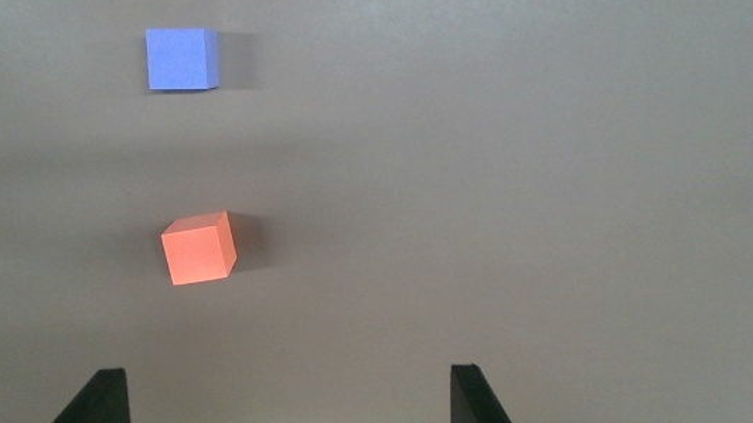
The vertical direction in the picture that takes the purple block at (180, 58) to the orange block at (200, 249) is down.
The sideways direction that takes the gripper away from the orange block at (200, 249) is right.
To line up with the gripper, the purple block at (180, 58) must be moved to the right in this image.
